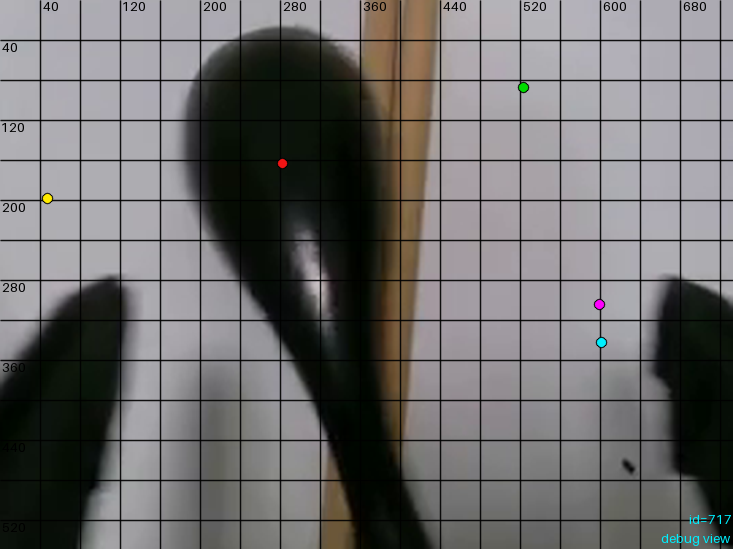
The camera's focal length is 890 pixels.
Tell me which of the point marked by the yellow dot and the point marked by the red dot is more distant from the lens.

The point marked by the yellow dot.

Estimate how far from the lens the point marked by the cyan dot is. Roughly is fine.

17 cm.

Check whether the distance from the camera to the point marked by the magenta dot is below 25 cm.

Yes.

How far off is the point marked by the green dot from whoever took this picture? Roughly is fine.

18 cm.

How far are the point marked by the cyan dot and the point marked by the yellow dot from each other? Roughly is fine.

11 cm.

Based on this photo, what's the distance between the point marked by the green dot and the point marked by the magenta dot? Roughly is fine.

5 cm.

